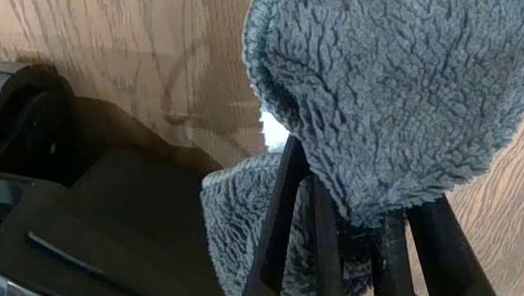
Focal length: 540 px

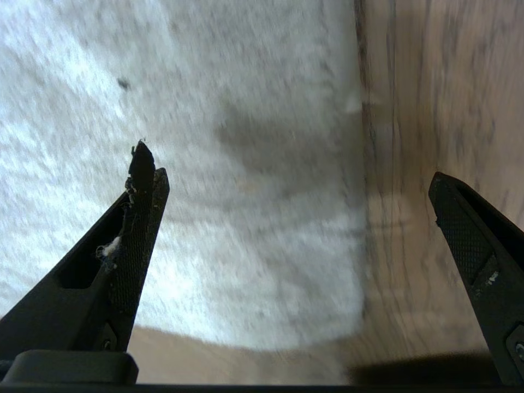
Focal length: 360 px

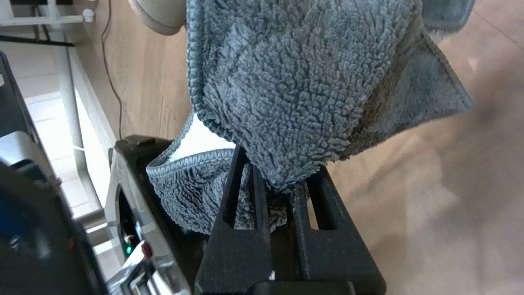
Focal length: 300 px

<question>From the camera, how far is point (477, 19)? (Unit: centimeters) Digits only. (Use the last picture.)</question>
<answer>25.3</answer>
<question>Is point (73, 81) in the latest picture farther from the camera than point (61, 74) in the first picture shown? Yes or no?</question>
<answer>yes</answer>
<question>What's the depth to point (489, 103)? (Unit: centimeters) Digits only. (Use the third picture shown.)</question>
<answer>26.4</answer>
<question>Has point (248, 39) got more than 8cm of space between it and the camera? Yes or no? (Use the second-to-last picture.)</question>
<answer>yes</answer>
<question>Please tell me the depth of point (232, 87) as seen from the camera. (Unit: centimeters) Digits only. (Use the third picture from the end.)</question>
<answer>46.7</answer>
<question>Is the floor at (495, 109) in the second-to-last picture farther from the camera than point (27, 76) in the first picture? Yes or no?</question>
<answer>no</answer>
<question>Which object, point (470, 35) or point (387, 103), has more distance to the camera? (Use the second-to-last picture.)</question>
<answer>point (387, 103)</answer>
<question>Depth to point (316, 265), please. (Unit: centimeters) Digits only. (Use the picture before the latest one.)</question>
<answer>24.5</answer>
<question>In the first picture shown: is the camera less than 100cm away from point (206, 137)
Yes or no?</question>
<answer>yes</answer>
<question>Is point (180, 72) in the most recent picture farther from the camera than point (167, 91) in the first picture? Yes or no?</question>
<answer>yes</answer>
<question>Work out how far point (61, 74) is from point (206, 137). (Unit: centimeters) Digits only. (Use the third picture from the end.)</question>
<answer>14.1</answer>
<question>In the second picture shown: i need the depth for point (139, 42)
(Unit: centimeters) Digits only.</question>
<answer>13.1</answer>
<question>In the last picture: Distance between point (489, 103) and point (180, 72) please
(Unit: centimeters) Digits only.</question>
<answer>63.8</answer>
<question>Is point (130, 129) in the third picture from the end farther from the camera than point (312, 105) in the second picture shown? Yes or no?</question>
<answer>yes</answer>
